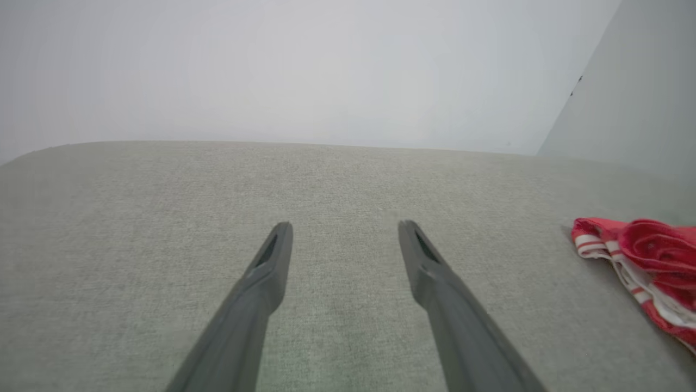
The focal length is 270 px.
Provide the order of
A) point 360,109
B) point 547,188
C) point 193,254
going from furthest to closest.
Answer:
point 360,109 → point 547,188 → point 193,254

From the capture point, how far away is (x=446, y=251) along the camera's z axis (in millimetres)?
203

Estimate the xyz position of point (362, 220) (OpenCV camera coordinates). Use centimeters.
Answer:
(1.4, 2.8, 22.3)

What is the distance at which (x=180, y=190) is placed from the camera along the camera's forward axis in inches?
9.58

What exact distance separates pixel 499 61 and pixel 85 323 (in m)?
0.641

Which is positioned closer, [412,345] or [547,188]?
[412,345]

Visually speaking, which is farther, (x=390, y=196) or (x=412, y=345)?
(x=390, y=196)

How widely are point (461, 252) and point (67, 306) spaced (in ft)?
0.851

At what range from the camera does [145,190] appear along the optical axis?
0.790ft

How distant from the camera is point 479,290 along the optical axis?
178 mm

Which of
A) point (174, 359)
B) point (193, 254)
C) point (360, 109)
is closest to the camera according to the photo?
point (174, 359)

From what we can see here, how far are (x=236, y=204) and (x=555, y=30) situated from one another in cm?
61.8

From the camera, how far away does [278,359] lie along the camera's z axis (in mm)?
139

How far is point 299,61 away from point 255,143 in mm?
198

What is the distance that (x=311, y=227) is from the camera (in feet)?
0.702

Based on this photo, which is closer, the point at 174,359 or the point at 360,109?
the point at 174,359

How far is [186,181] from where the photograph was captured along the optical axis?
0.255 metres

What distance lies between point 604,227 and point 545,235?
0.046m

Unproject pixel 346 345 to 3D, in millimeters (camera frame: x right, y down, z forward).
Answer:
(1, 88, 147)

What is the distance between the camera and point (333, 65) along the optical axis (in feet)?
1.491

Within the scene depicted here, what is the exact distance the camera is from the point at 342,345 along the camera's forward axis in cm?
14.7

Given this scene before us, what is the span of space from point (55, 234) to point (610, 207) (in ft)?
1.652

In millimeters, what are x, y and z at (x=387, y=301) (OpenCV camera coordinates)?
(26, 72, 167)
